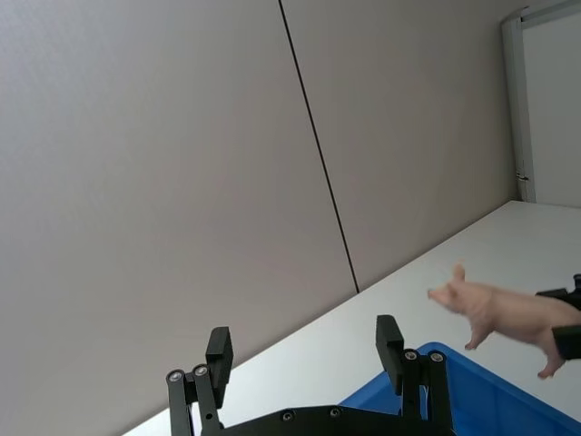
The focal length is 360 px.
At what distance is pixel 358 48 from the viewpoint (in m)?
0.54

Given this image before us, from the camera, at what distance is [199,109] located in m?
0.45

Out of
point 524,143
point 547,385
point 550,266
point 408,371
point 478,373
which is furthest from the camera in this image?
point 524,143

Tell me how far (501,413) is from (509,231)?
0.44 metres

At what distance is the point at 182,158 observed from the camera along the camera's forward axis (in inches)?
17.65

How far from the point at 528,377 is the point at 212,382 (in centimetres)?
37.1

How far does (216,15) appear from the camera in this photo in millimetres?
444

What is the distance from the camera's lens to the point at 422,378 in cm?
14.9

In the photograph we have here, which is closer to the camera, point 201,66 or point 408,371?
point 408,371

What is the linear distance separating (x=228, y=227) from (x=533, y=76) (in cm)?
59.5

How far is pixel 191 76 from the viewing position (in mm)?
440

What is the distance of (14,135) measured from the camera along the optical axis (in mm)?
367

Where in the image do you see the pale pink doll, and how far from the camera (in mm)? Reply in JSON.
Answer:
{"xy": [495, 312], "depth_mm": 225}

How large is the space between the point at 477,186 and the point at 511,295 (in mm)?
538

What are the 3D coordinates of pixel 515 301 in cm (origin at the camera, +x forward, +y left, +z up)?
(22.3, -14.1, -5.6)

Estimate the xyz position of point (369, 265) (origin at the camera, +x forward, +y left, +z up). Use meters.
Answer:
(0.617, -0.134, -0.091)

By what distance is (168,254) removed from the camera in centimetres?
45.5

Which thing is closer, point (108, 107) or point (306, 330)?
point (108, 107)
